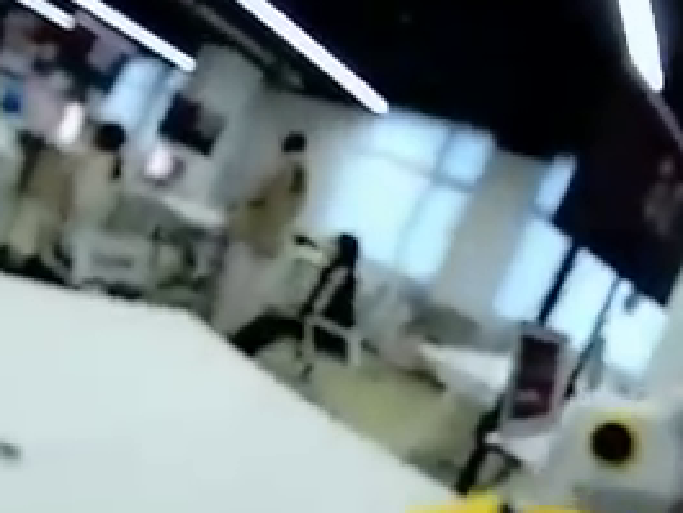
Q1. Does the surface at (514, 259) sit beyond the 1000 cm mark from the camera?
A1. no

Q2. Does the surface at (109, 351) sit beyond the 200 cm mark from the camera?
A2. no

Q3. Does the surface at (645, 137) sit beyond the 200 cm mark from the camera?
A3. no

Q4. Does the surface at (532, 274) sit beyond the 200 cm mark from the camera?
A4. yes

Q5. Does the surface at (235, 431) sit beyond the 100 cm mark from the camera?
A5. no

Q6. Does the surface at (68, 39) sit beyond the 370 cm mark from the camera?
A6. no

